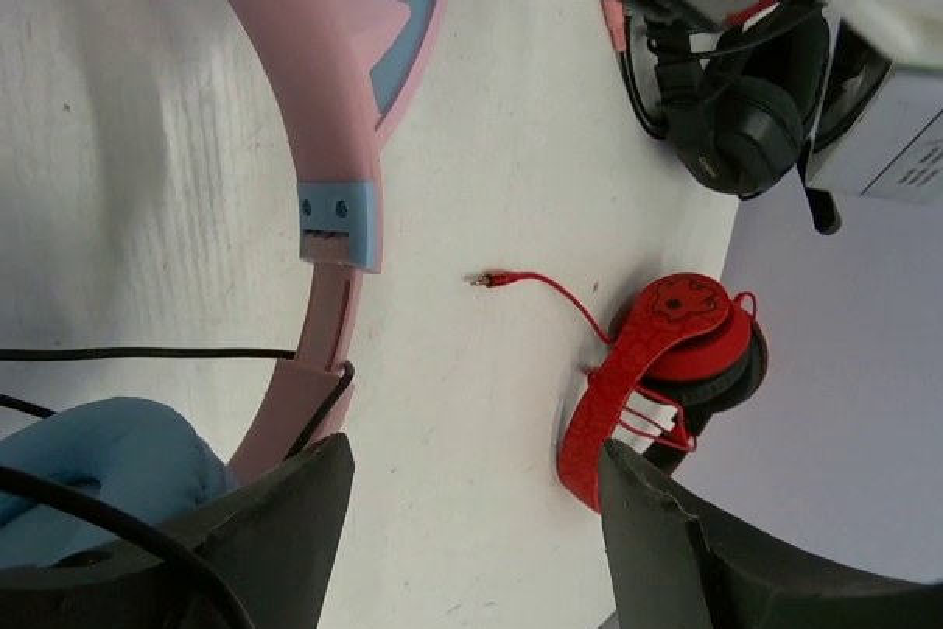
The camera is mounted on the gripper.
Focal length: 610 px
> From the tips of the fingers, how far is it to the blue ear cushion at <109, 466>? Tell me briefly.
The gap from the gripper tips to the blue ear cushion at <109, 466> is around 7.7cm.
